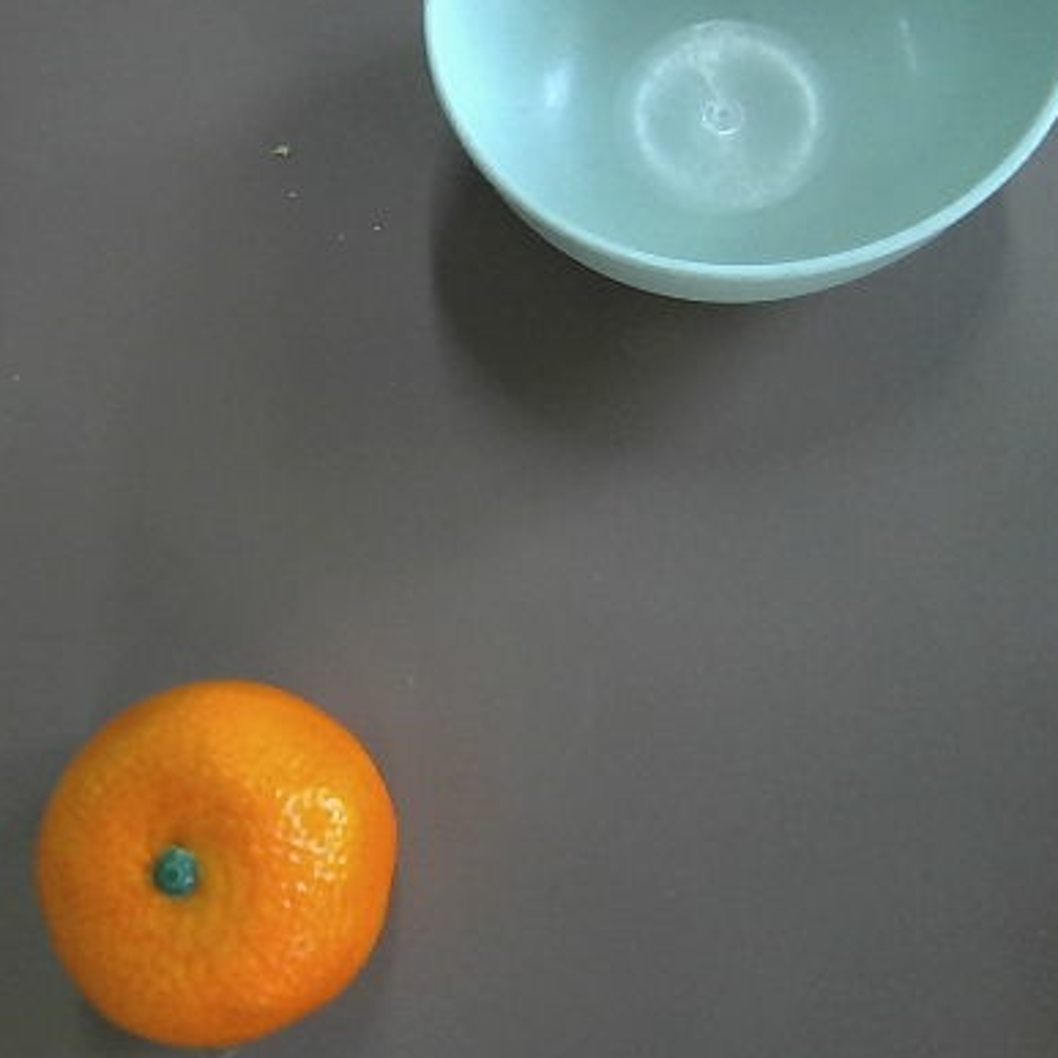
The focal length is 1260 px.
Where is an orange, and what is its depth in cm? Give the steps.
Pixel: (217, 837)
Endpoints: (39, 863), (392, 863)
Span in the image = 392 - 39 = 353 px
Real span ≈ 6.9 cm
Distance from the camera = focal length * real span / span in the image = 1260 * 6.9 / 353 = 24.6 cm
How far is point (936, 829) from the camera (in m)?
0.265
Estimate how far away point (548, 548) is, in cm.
29.6
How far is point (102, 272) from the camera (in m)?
0.339
